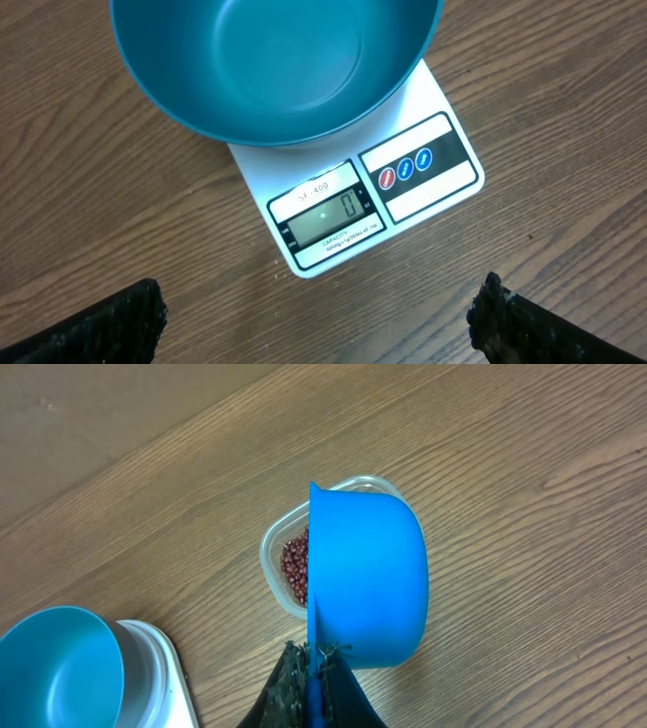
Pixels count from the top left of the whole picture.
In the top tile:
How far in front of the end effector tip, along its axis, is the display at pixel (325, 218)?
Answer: about 0.127 m
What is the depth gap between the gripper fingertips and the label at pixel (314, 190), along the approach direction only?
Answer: about 0.135 m
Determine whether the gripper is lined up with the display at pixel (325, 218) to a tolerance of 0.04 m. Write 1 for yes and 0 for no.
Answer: 0
